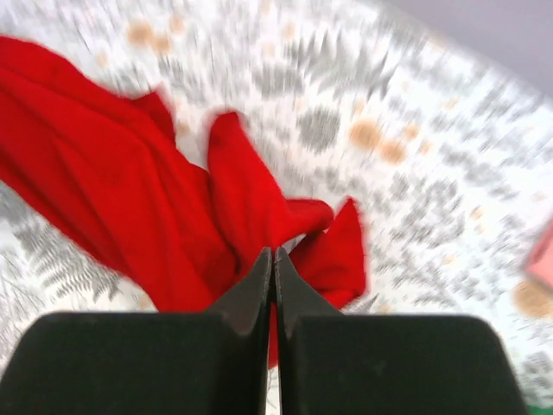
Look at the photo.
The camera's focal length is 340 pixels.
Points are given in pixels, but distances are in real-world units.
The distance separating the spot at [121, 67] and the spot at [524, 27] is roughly 522 mm.
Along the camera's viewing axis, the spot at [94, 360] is 31 mm out.
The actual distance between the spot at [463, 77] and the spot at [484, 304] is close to 293 mm.
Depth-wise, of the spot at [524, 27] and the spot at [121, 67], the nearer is the spot at [524, 27].
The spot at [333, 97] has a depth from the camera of 448 mm.
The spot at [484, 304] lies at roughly 368 mm from the camera.
